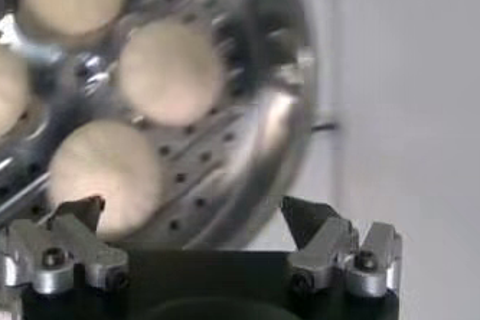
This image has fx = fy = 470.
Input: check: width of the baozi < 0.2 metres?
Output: yes
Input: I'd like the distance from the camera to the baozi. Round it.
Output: roughly 0.32 metres
